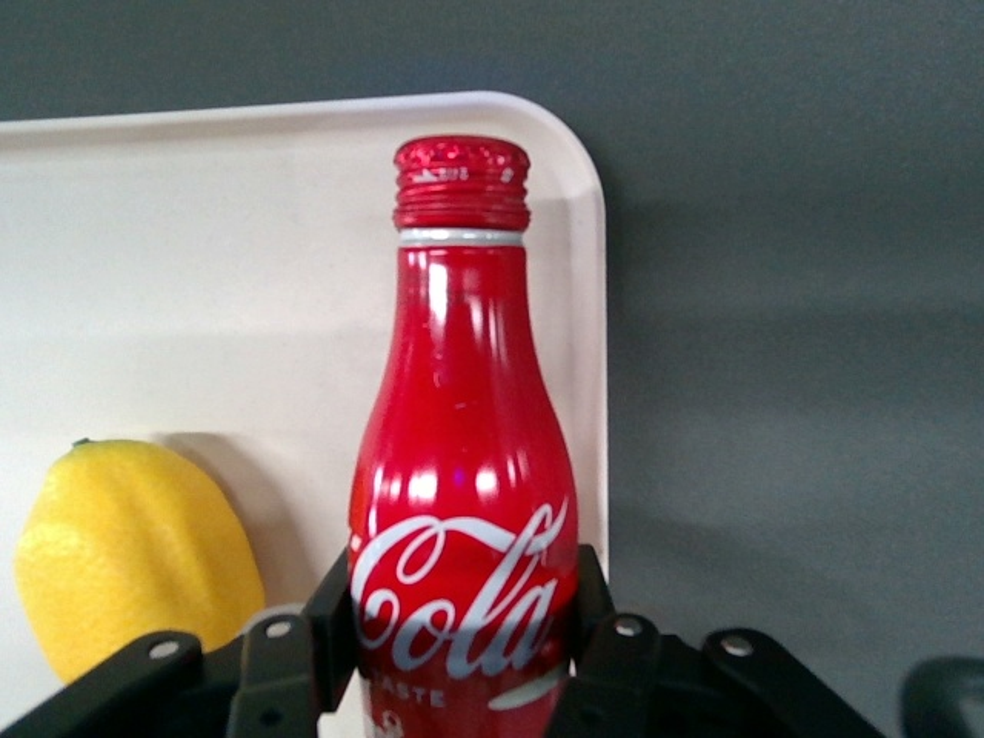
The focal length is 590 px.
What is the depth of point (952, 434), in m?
0.178
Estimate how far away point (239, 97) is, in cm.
18.3
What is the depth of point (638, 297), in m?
0.181
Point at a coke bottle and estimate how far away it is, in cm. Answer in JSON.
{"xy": [463, 511], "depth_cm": 11.6}
